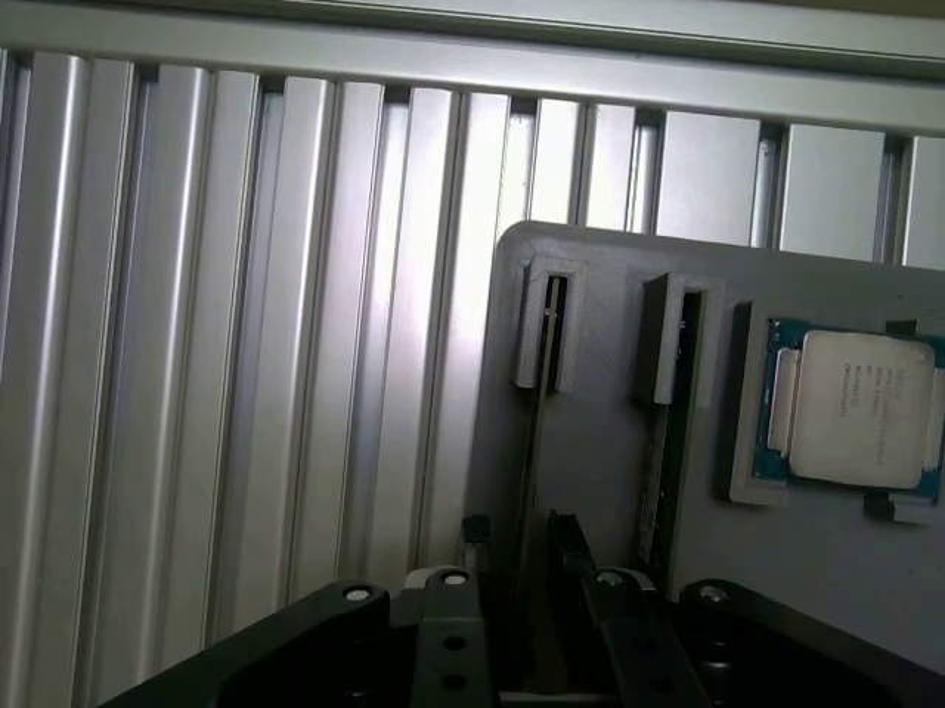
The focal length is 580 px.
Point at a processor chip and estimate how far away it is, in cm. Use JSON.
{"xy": [855, 409], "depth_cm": 16.0}
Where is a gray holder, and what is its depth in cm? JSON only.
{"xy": [591, 415], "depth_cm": 17.4}
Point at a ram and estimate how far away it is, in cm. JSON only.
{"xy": [530, 472], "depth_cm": 16.0}
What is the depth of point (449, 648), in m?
0.086
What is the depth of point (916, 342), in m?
0.161
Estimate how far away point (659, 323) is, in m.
0.156
